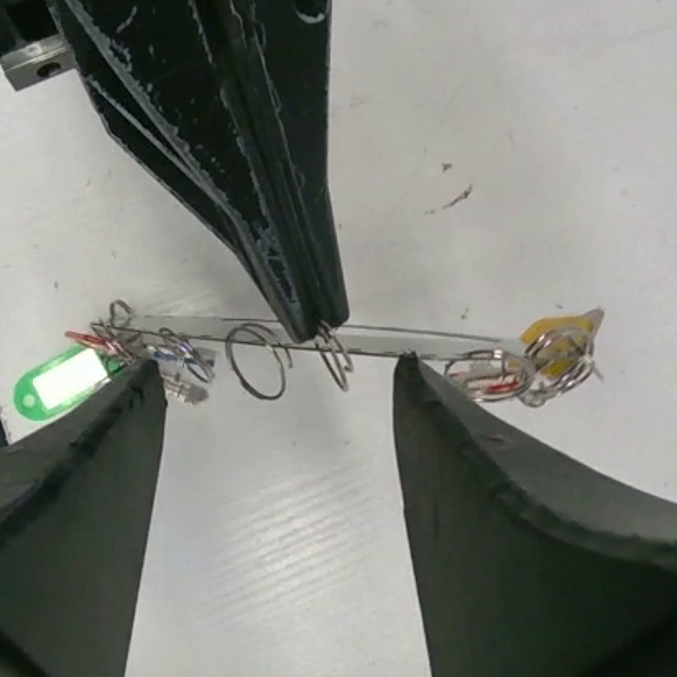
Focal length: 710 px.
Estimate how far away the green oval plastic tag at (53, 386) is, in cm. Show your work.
True size ~ 4.3 cm
Edge pixels: (16, 409), (101, 359)
Apparent size = sqrt((101 - 16)**2 + (409 - 359)**2) = 99 px
Depth = focal length * true size / apparent size = 710 * 4.3 / 99 = 30.8 cm
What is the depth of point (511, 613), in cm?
7.4
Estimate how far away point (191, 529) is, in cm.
31.0
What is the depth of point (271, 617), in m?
0.309
